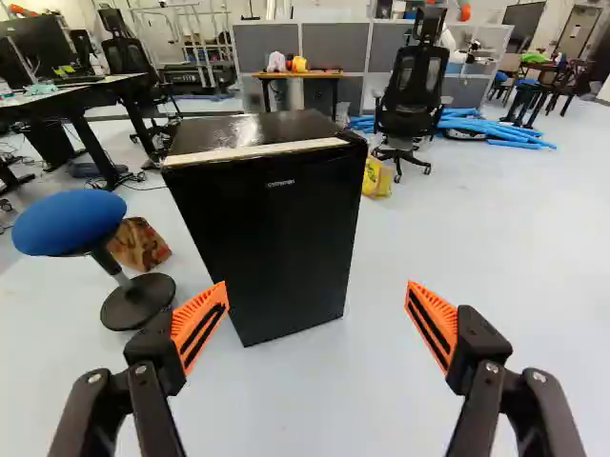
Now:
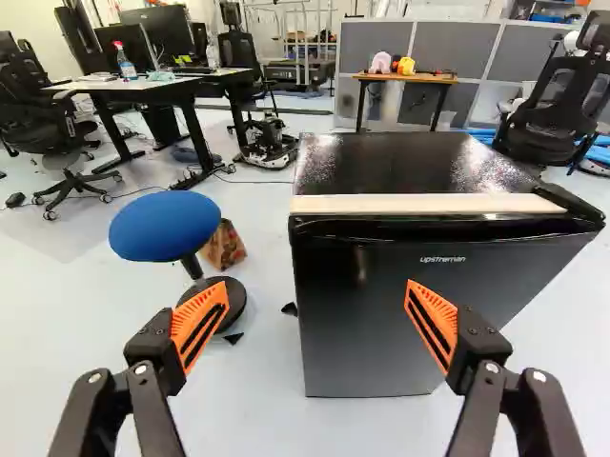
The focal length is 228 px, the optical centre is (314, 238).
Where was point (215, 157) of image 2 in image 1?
[120, 167]
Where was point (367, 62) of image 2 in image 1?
[264, 62]
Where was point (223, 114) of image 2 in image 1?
[123, 124]
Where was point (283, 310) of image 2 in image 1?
hidden
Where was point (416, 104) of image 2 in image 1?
[315, 98]
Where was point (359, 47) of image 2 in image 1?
[254, 48]
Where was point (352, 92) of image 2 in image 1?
[258, 91]
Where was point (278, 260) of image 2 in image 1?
hidden
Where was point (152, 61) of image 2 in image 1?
[29, 75]
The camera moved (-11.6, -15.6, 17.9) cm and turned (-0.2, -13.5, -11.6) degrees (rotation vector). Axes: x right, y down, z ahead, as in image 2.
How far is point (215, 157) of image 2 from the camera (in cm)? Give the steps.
In image 1: (120, 167)
Lens distortion: small
With the camera's turn undone = (120, 167) rotated by (0.2, 13.5, 11.6) degrees = (213, 149)
Shift in y = 149 − 157 = -8 px, too small to triangulate
Depth by eye ≈ 230.2 cm
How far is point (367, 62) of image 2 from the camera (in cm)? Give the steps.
In image 1: (264, 62)
Lens distortion: small
With the camera's turn undone = (264, 62) rotated by (0.2, 13.5, 11.6) degrees = (354, 61)
Shift in x = 354 − 367 = -13 px
Pixels from centre = 354 − 314 = 40 px
Depth = (focal length × move right − pixels from centre × move ahead) / shift = (228 × (-11.6) − 40 × 17.9) / (-13) = (-2644.8 − 716) / (-13) = -3360.8 / (-13) = 258.5 cm
